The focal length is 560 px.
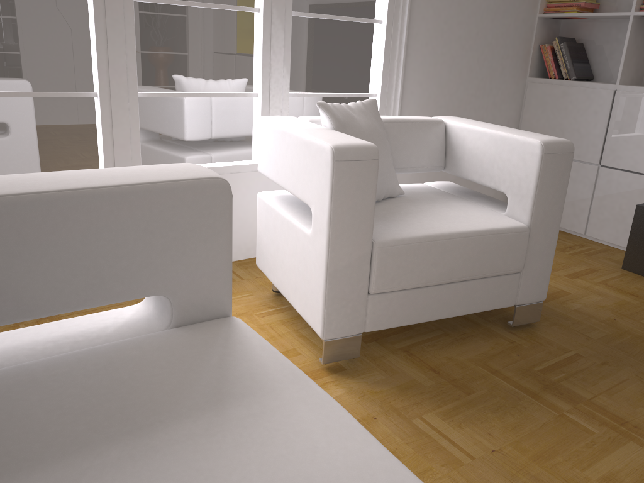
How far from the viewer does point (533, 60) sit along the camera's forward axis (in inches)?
157

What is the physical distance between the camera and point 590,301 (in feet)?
9.17

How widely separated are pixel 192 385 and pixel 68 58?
1.87 meters

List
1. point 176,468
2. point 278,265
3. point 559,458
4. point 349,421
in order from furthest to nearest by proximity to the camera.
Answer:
point 278,265 > point 559,458 > point 349,421 > point 176,468

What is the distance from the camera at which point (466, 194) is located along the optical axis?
2.72 meters

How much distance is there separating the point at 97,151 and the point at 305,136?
43.4 inches

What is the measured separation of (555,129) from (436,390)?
2.59 meters

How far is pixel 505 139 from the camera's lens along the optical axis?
236 cm

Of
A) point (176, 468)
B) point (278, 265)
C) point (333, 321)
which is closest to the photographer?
point (176, 468)

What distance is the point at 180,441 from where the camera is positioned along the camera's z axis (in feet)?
2.91

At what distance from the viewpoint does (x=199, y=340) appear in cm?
121

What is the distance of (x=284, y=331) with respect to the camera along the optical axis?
7.65 ft

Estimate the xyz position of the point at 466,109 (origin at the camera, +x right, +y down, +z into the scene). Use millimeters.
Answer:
(972, -809, 3756)

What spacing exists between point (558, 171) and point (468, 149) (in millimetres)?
454

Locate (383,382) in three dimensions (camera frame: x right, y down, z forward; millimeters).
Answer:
(222, 550, 2015)

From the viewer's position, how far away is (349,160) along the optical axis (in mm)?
1835

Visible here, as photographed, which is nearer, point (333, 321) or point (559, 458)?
point (559, 458)

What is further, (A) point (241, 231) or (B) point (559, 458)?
(A) point (241, 231)

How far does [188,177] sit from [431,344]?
4.73 ft

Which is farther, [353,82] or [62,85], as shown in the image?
[353,82]

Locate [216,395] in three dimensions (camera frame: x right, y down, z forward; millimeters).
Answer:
(-191, 300, 1010)

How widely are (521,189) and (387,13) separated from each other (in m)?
1.45

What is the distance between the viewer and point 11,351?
45.4 inches
